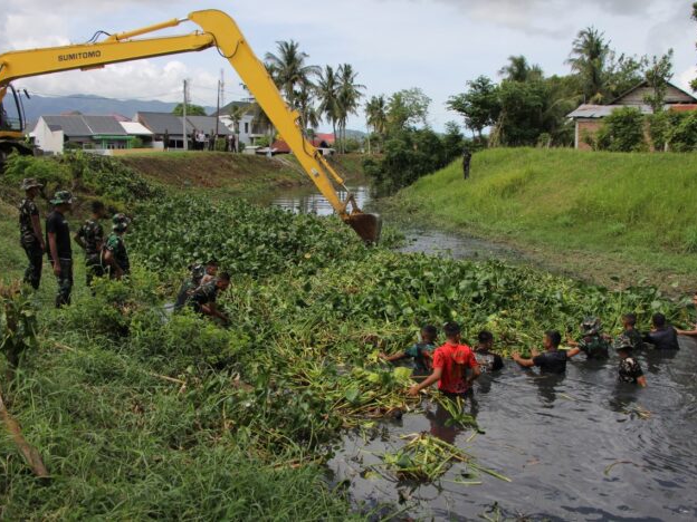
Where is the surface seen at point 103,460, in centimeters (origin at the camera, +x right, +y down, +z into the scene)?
(-178, 145, 473)

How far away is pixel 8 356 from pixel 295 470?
2.59 metres

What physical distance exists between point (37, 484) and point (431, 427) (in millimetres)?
4029

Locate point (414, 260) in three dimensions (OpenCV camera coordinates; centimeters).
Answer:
(136, -1, 1334)

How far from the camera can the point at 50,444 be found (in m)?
4.50

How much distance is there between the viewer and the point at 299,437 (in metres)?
6.15

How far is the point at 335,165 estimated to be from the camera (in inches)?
2620

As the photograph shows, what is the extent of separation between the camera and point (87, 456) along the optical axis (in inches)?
179

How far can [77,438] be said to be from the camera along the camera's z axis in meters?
4.75

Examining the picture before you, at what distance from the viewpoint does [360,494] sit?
219 inches

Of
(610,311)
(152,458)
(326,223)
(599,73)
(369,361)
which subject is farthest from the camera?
(599,73)

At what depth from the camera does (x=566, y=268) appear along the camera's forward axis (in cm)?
1551

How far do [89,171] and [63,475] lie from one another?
19.2 meters

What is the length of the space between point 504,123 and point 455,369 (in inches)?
1443

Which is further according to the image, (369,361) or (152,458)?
(369,361)

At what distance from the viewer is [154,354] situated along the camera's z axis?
7.06 metres

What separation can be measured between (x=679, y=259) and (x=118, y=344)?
520 inches

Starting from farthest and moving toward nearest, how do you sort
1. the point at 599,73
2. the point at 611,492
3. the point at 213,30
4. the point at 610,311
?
the point at 599,73 > the point at 213,30 > the point at 610,311 > the point at 611,492

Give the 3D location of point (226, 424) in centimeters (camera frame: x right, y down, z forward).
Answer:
(-109, 145, 578)

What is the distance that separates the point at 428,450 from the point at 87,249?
5.88 m

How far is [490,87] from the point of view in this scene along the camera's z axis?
40280 millimetres

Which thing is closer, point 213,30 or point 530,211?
point 213,30

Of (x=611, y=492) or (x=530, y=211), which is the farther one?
(x=530, y=211)
